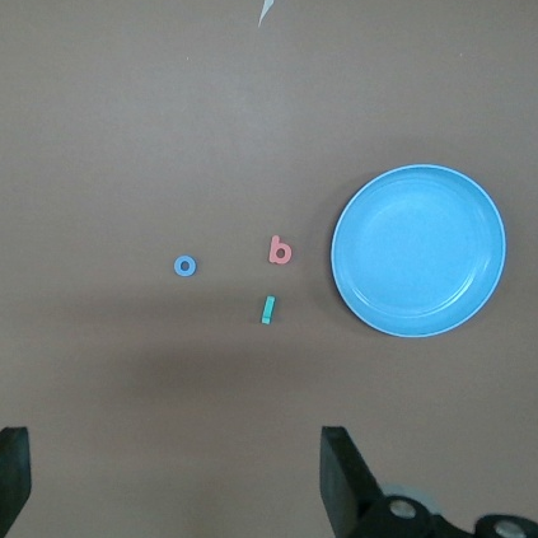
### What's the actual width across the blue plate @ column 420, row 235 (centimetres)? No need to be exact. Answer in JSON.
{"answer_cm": 20}

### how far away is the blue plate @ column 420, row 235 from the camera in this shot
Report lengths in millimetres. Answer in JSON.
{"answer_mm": 572}

